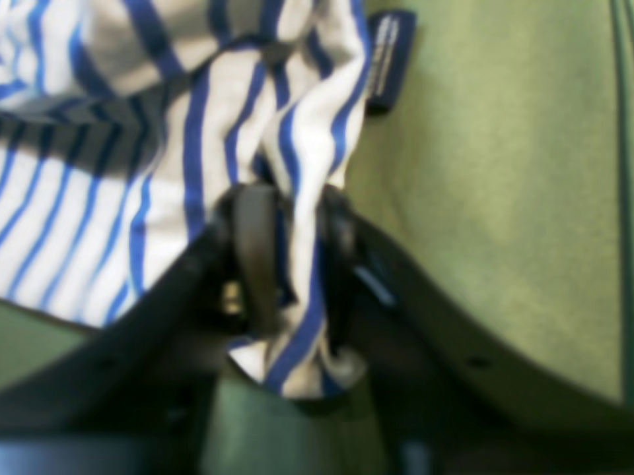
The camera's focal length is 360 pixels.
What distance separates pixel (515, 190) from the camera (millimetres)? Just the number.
106
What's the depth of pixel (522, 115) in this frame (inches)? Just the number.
4.3
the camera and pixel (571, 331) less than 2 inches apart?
no
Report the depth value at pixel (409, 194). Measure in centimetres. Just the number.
11.4
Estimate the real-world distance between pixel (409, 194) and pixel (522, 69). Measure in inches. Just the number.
2.0
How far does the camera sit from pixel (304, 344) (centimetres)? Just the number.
9.7
